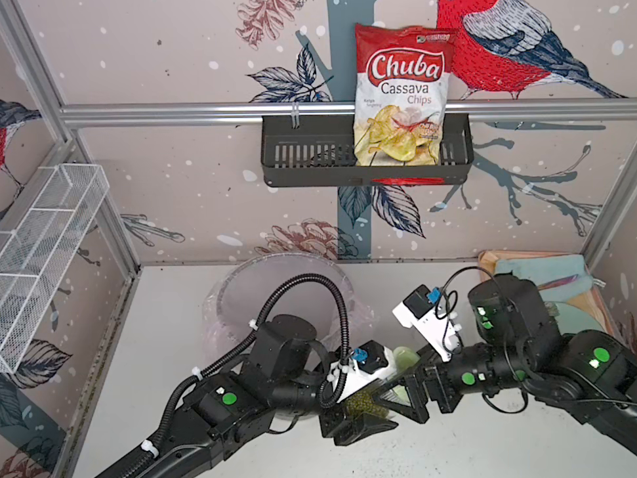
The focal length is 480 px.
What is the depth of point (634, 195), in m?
1.097
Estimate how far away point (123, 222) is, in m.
1.189
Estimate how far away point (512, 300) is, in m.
0.485
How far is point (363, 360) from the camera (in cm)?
57.9
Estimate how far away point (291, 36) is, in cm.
88.8
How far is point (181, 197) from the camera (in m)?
1.140
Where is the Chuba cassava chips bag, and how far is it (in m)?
(401, 75), 0.860 m
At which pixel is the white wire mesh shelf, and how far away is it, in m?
(65, 203), 0.929 m
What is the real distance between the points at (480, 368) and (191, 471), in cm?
33.6
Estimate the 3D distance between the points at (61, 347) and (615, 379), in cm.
98.2
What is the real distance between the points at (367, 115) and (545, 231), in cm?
60.8
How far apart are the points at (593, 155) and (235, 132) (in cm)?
79.2
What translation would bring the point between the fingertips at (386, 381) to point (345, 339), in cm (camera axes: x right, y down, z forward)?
-5.8, -6.3, -7.2
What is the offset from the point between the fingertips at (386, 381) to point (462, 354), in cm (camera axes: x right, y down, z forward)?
8.2, -4.6, -8.0
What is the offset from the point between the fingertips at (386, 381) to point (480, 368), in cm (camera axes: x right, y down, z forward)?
9.7, -3.3, -10.2
